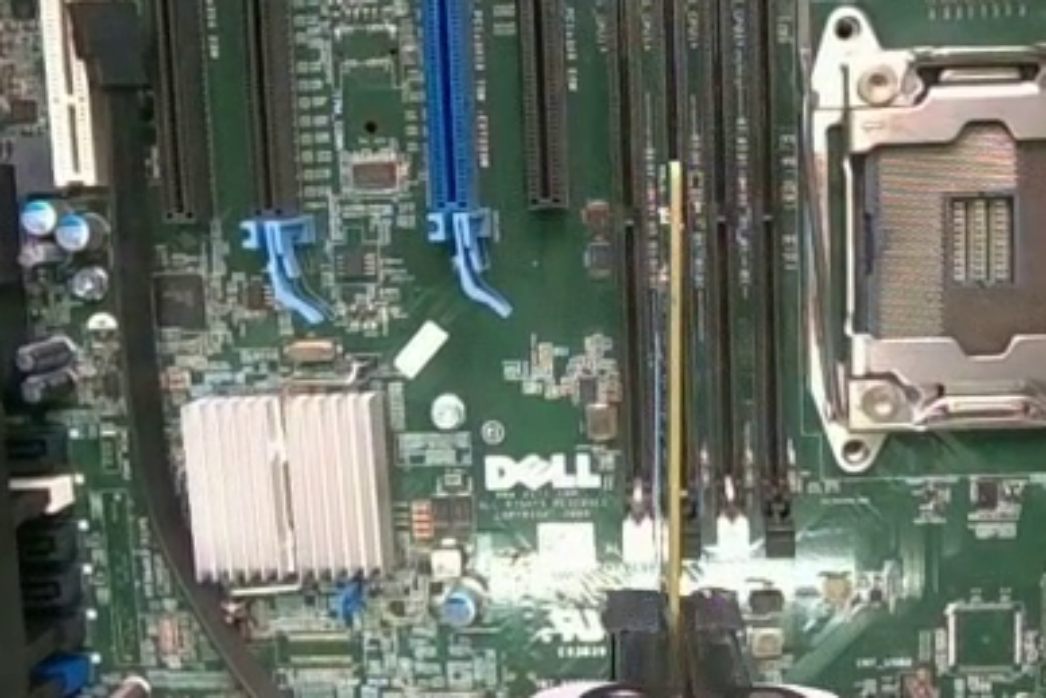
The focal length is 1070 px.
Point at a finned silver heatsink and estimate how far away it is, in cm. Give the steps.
Pixel: (284, 470)
Edge pixels: (188, 492), (387, 479)
Apparent span = √((387 - 188)² + (492 - 479)²) = 199 px
Actual span ≈ 4.5 cm
Depth = focal length × actual span / apparent span = 1070 × 4.5 / 199 = 24.2 cm
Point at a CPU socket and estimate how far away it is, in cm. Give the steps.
Pixel: (979, 206)
Edge pixels: (976, 48), (987, 428)
Apparent span = √((987 - 976)² + (428 - 48)²) = 380 px
Actual span ≈ 8.4 cm
Depth = focal length × actual span / apparent span = 1070 × 8.4 / 380 = 23.7 cm
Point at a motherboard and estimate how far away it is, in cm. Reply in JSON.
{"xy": [704, 168], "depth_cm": 23.5}
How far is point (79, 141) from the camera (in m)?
0.229
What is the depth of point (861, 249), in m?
0.235
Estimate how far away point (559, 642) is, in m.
0.250
